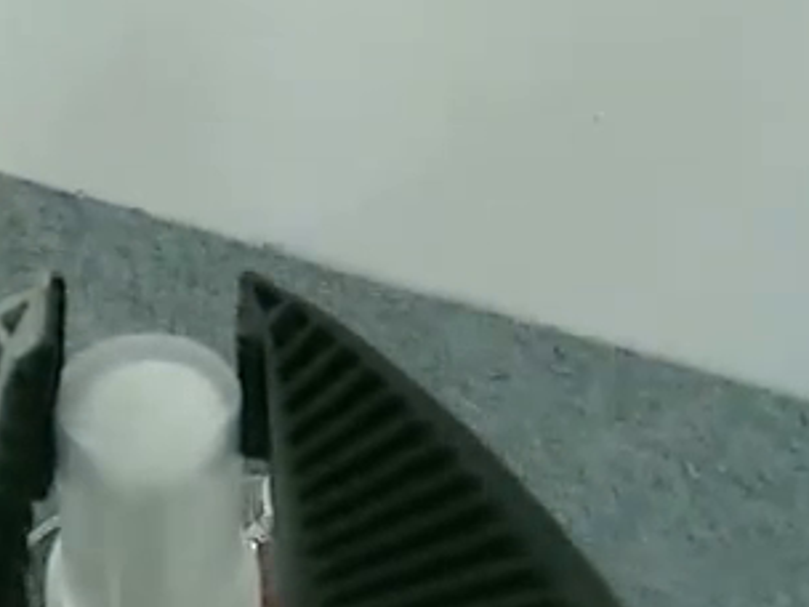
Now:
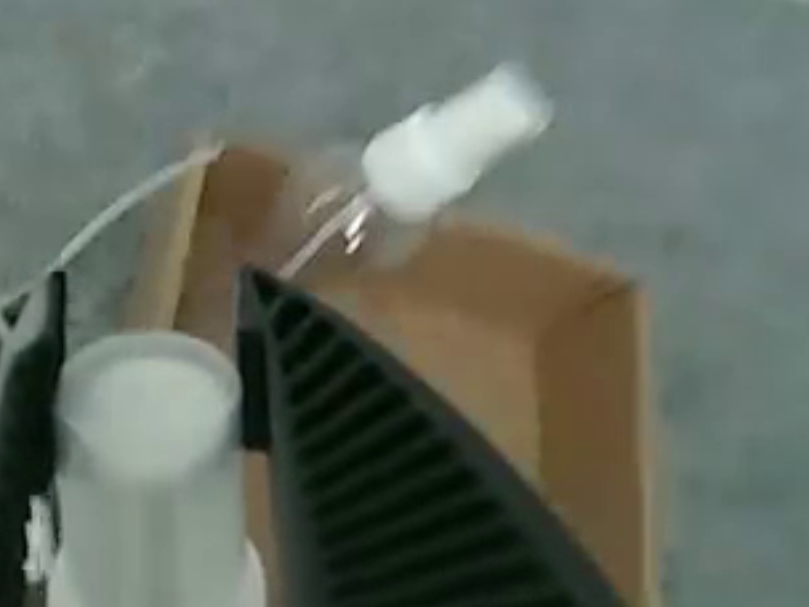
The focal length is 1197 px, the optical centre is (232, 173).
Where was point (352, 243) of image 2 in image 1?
hidden
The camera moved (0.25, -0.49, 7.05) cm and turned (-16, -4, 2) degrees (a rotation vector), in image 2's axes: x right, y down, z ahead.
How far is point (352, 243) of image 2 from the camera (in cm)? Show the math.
Match in image 1: hidden, so can't triangulate
Depth ≈ 36.5 cm
